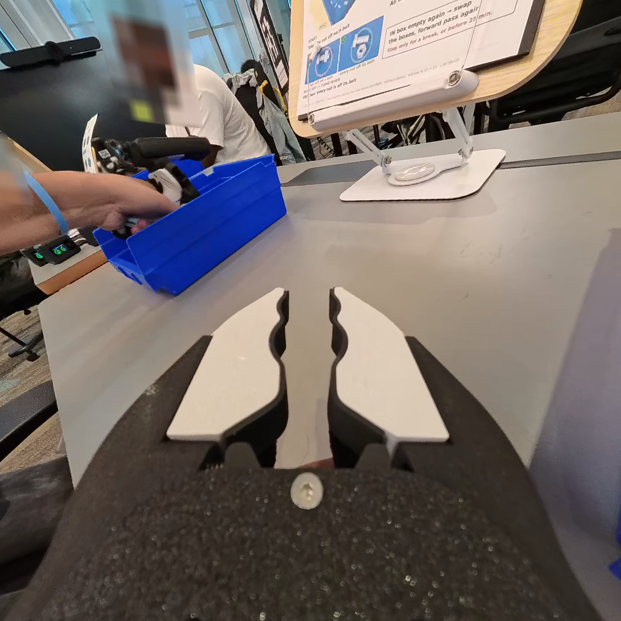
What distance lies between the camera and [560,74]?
46.91 inches

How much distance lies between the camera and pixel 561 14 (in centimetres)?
20.9

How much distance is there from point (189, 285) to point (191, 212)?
0.361 ft

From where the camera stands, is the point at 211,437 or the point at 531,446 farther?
the point at 531,446

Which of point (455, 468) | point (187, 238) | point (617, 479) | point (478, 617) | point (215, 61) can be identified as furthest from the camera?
point (215, 61)

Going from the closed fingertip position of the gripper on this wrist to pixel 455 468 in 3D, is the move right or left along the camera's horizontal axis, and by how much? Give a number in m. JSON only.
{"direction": "right", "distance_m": 0.032}

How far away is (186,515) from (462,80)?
0.363 m

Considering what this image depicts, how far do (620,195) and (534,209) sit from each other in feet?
0.218

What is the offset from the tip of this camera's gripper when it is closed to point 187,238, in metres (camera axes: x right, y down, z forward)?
(-0.181, -0.096, 0.239)

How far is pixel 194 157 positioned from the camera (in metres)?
0.424

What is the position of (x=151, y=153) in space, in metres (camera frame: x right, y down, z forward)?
(-0.224, -0.222, 0.367)

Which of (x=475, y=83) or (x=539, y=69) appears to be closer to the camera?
(x=539, y=69)

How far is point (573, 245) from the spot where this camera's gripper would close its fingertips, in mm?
248

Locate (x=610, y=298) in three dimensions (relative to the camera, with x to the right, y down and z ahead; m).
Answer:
(0.209, -0.009, 0.182)

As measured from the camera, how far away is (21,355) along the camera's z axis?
7.175 feet

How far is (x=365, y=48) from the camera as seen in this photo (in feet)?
1.037

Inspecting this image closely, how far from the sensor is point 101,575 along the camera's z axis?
4.0cm

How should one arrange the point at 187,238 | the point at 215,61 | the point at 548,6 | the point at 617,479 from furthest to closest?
the point at 215,61 > the point at 187,238 > the point at 548,6 > the point at 617,479

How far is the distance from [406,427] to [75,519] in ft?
0.229

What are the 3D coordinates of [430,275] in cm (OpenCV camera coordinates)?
(11.8, -3.4, 25.7)

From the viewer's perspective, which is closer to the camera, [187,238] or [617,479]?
[617,479]

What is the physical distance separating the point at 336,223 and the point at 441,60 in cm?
20.8

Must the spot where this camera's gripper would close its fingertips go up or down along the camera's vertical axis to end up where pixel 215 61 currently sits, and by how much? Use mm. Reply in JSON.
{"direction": "up", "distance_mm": 4466}

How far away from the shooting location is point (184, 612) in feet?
0.120

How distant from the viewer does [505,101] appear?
4.447 feet

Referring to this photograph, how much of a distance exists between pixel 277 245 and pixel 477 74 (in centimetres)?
30.2

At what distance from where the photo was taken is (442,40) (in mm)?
262
